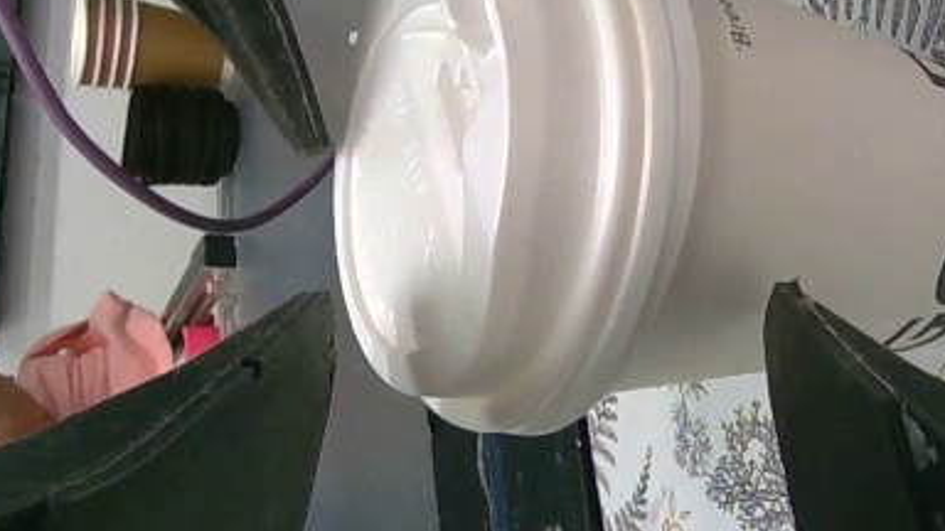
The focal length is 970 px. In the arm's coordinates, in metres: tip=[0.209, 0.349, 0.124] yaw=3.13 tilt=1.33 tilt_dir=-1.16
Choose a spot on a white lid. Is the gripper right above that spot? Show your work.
White lid: at (505, 165)
Where the gripper would land: (550, 311)
Offset right in the image: about 0.023 m (measured in the arm's xy plane; from this camera angle, the point appears left of the landing spot)
Offset up in the image: about 0.016 m
Image right, in the arm's axes = (cos(yaw), sin(yaw)) = (cos(3.13), sin(3.13)) = (-1.000, 0.012)
Image up, in the arm's axes = (-sin(yaw), cos(yaw)) = (-0.012, -1.000)
Move = offset right * image right + offset up * image up = 0.023 * (-1.000, 0.012) + 0.016 * (-0.012, -1.000) = (-0.023, -0.016) m
Goal = tip + move = (0.209, 0.349) + (-0.023, -0.016) = (0.186, 0.333) m
Distance to move = sqrt((-0.023)^2 + (-0.016)^2) = 0.028 m
Lined up (within 0.02 m)? 0.028 >= 0.02, so no
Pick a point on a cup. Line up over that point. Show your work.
Cup: at (604, 141)
Where the gripper would land: (550, 311)
Offset right in the image: about 0.027 m
Offset up in the image: about 0.020 m
Image right, in the arm's axes = (cos(yaw), sin(yaw)) = (cos(3.13), sin(3.13)) = (-1.000, 0.012)
Image up, in the arm's axes = (-sin(yaw), cos(yaw)) = (-0.012, -1.000)
Move = offset right * image right + offset up * image up = 0.027 * (-1.000, 0.012) + 0.020 * (-0.012, -1.000) = (-0.027, -0.020) m
Goal = tip + move = (0.209, 0.349) + (-0.027, -0.020) = (0.182, 0.329) m
Distance to move = sqrt((-0.027)^2 + (-0.020)^2) = 0.034 m
Lined up before moving (within 0.02 m)? 0.034 >= 0.02, so no
